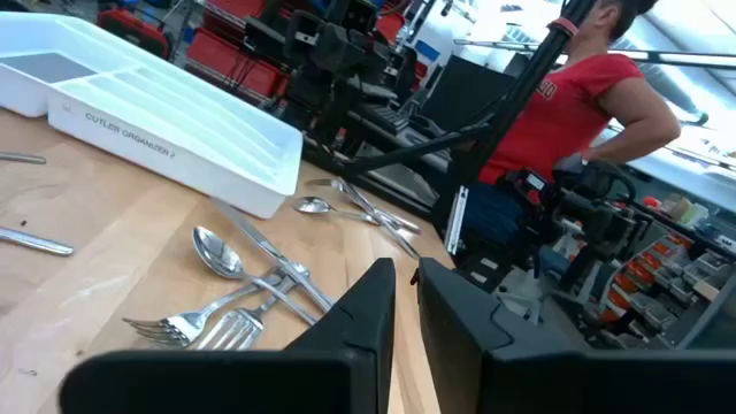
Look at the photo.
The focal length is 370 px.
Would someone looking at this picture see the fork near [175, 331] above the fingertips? no
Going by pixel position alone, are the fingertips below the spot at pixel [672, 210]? yes
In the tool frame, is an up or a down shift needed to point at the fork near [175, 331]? down
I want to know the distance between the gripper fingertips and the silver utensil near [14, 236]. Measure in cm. around 29.8 centimetres
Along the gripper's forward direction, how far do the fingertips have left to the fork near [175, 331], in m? around 0.117 metres
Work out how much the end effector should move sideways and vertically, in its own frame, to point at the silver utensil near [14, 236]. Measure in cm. left 26.0 centimetres and down 4.9 centimetres
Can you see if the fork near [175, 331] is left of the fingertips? yes
